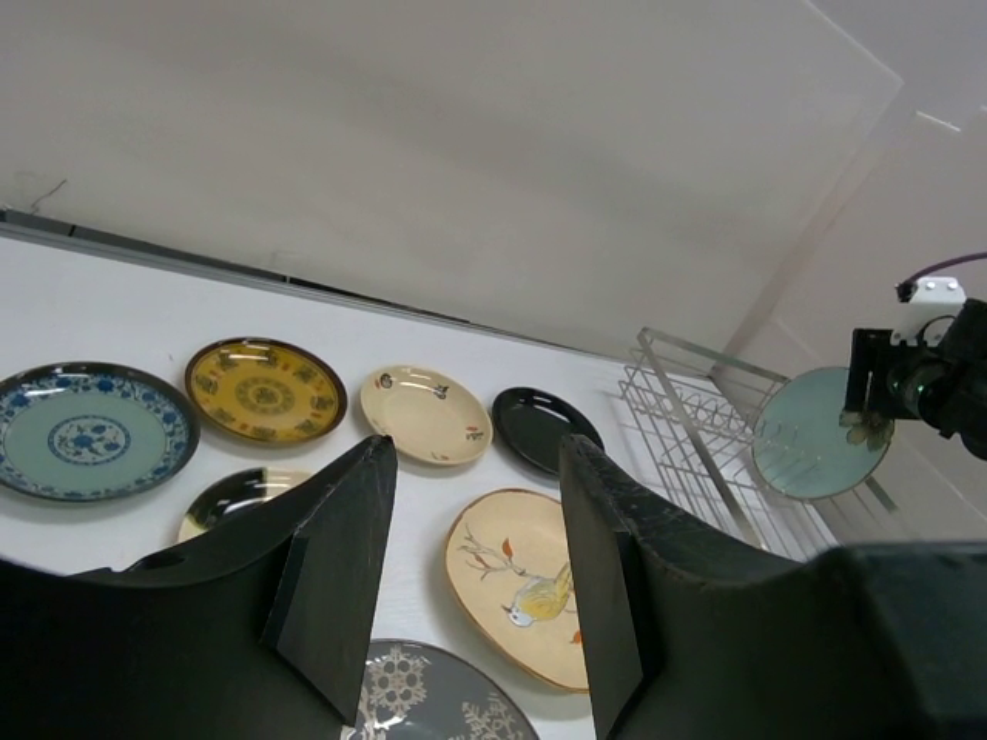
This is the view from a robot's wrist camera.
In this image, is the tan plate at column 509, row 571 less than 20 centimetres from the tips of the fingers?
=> no
